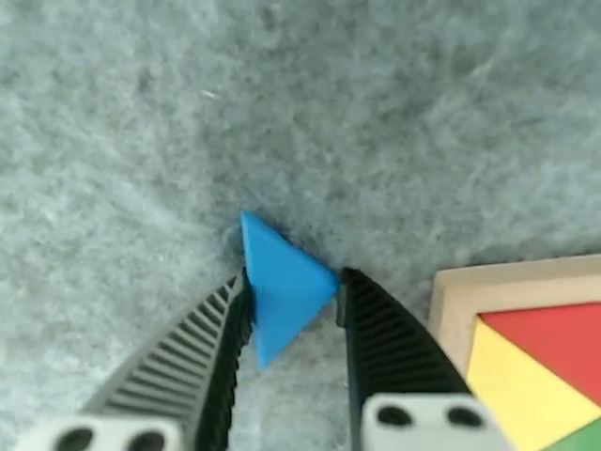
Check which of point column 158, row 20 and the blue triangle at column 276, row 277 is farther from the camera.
The blue triangle at column 276, row 277
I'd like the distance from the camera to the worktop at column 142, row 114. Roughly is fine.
10 centimeters
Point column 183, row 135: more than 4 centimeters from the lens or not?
Yes
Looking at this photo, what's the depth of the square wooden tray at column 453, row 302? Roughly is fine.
11 centimeters
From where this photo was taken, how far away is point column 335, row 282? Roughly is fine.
11 centimeters
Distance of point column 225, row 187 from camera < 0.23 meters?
Yes
